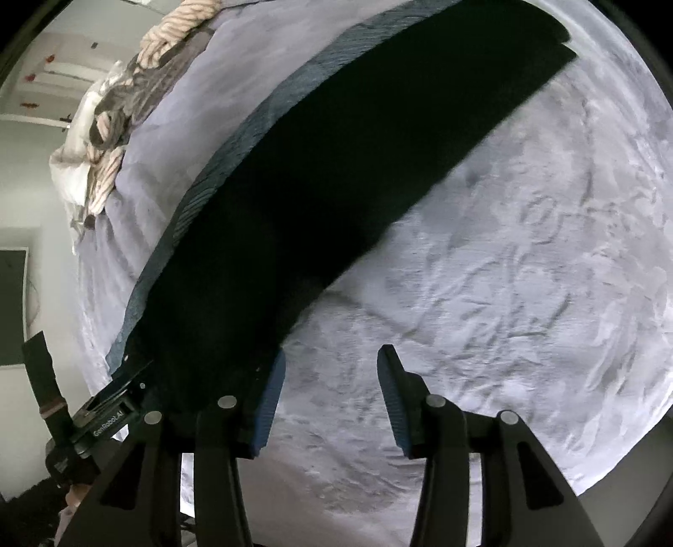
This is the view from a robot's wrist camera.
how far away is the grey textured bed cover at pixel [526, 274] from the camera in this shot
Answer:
4.4in
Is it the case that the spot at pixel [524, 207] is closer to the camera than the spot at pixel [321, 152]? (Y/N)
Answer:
Y
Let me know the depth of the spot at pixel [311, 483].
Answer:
6.5in
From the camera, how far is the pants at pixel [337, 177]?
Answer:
6.6in
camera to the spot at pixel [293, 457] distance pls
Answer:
6.7in
